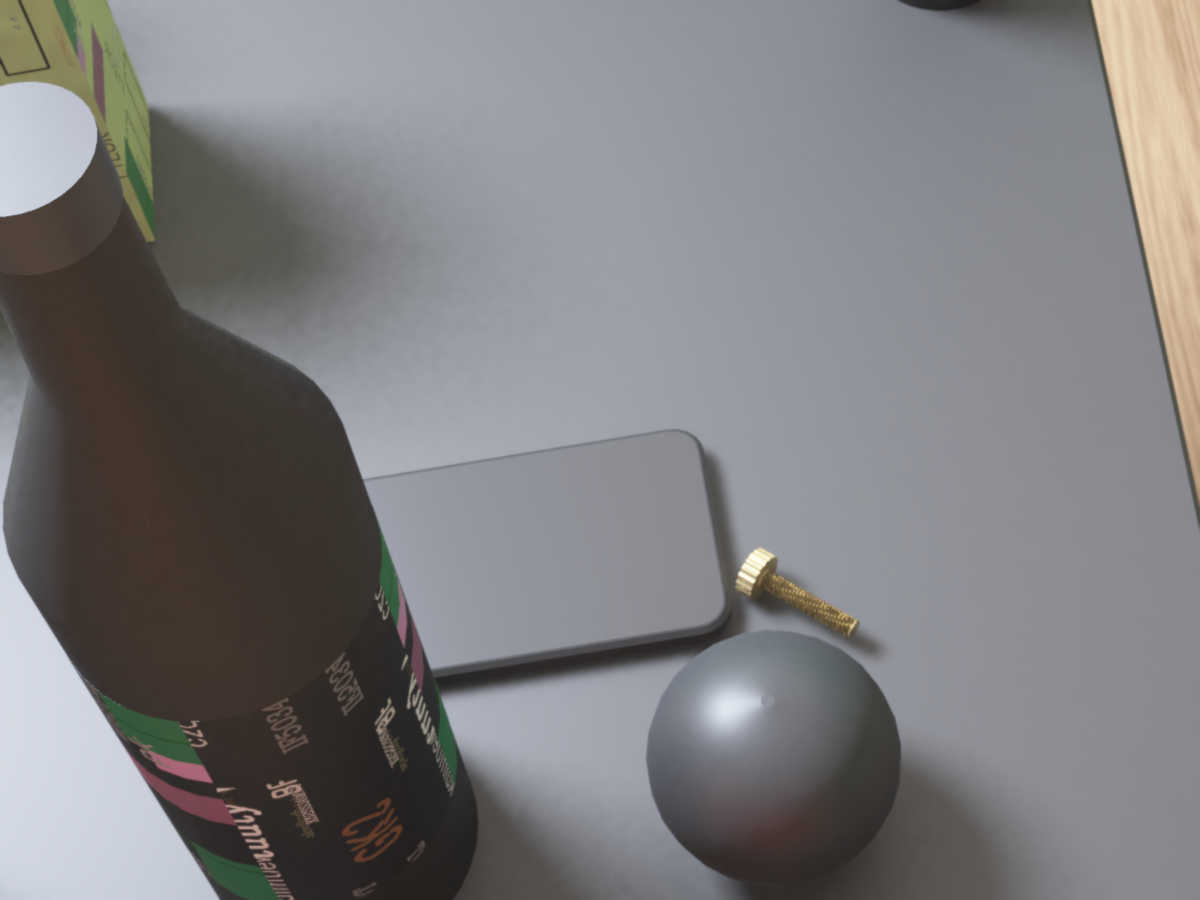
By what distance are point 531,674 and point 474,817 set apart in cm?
4.9

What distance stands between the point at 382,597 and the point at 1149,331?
0.965ft

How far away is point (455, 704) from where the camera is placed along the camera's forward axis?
700 mm

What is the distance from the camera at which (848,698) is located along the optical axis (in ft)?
2.042

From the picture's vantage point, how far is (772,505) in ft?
2.375

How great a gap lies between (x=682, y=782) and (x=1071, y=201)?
0.833 ft

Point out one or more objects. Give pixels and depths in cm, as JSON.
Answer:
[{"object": "bottle", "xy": [212, 555], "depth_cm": 49.6}, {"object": "bolt", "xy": [767, 580], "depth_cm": 70.0}]

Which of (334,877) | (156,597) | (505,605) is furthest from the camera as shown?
(505,605)

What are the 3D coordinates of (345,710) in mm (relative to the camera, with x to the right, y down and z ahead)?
(-58, 59, 557)

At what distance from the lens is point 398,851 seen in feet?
2.042

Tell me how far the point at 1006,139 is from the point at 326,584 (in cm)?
35.0

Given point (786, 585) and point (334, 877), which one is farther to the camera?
point (786, 585)

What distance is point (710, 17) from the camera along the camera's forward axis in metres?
0.827

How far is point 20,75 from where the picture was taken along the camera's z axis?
72.7cm

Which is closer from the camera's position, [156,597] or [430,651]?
[156,597]

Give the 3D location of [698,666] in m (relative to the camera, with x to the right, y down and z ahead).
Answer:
(0.025, 0.056, 0.635)

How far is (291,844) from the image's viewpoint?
1.950 feet

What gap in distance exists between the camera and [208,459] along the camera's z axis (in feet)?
1.597
